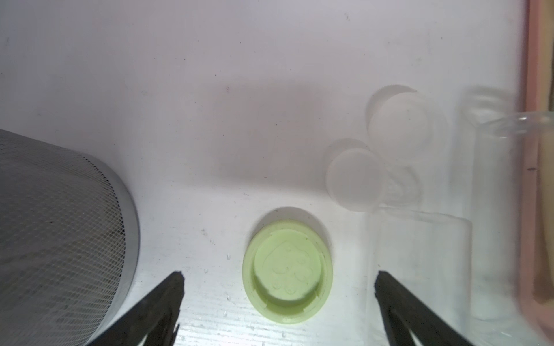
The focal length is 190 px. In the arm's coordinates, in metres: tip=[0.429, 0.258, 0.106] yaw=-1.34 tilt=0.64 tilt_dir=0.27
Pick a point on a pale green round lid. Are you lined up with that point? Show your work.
Pale green round lid: pixel (287, 267)
Where the gripper would land, going straight down: (281, 246)
Gap right in the picture ≈ 0.006 m
Gap up in the picture ≈ -0.017 m
Picture right, in the arm's axes = (cos(yaw), sin(yaw)) = (cos(-1.34), sin(-1.34)) = (0.229, -0.973)
Picture up, in the arm's axes = (-sin(yaw), cos(yaw)) = (0.973, 0.229)
Move = gap right · picture right + gap up · picture up = 0.006 · (0.229, -0.973) + (-0.017) · (0.973, 0.229) = (-0.015, -0.010) m
Goal = tip + move = (0.429, 0.258) + (-0.015, -0.010) = (0.414, 0.248) m
Length of the move = √((-0.015)² + (-0.010)²) = 0.018 m
Lined up (within 0.02 m)? 0.018 < 0.02, so yes
